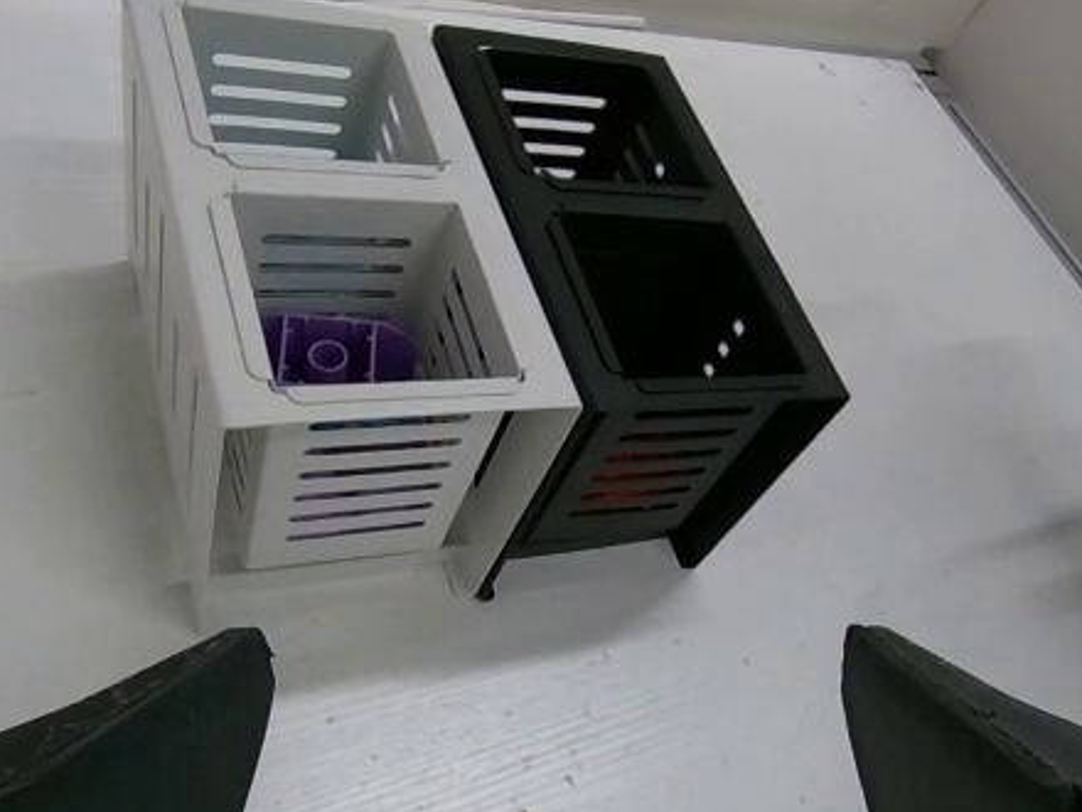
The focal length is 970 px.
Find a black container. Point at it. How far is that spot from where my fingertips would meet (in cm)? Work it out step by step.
Where the fingertips would meet: pixel (549, 648), depth ~ 14.9 cm
Black container: pixel (593, 146), depth ~ 43.5 cm
Ahead = object depth - fingertip depth = 43.5 - 14.9 = 28.6 cm
Right of the fingertips ~ 0.9 cm
Down from the fingertips ~ -19.6 cm
Distance = sqrt(ahead**2 + right**2 + down**2) = sqrt(28.6**2 + 0.9**2 + (-19.6)**2) = 34.7 cm
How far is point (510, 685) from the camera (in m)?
0.384
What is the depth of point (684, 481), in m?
0.383
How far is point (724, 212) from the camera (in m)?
0.373
